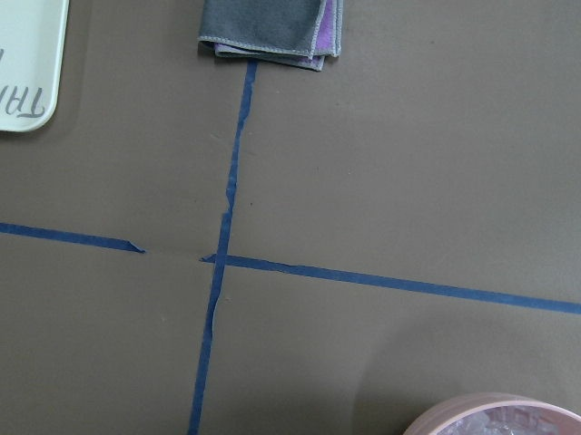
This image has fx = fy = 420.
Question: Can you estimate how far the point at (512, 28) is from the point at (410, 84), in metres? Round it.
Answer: Roughly 0.12 m.

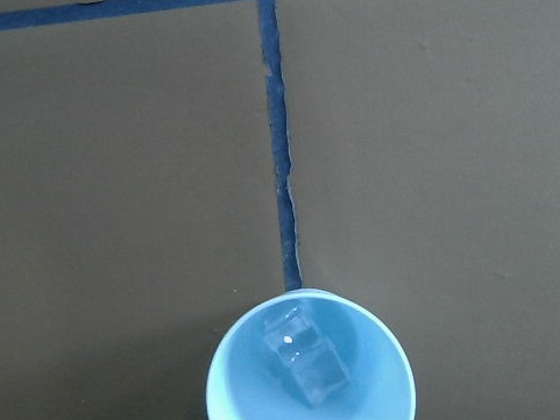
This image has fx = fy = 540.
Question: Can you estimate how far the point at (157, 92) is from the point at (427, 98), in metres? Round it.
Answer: Roughly 0.14 m.

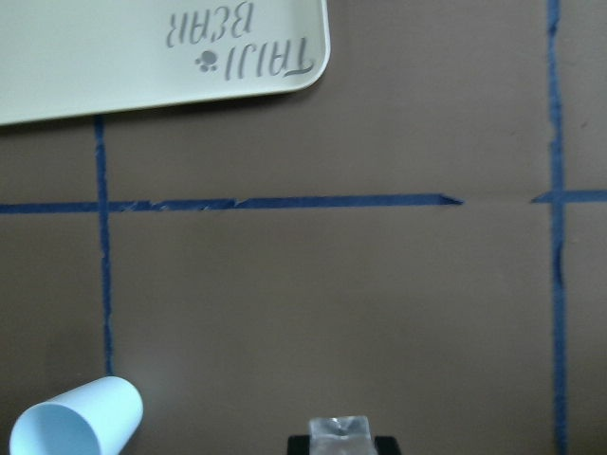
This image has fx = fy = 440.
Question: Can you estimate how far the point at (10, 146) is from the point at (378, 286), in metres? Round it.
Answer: Roughly 0.37 m.

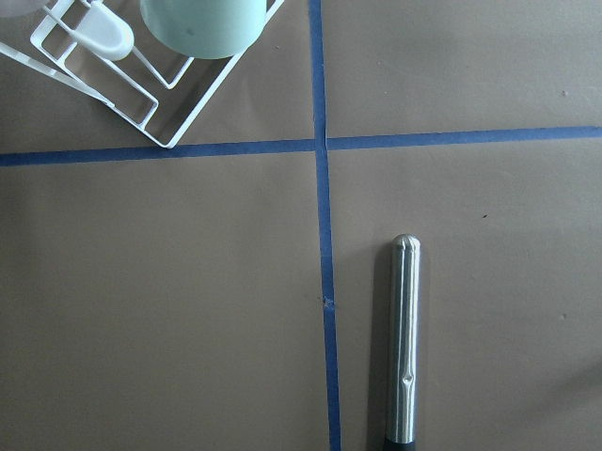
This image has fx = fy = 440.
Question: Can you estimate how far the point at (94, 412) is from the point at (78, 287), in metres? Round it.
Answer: Roughly 0.11 m.

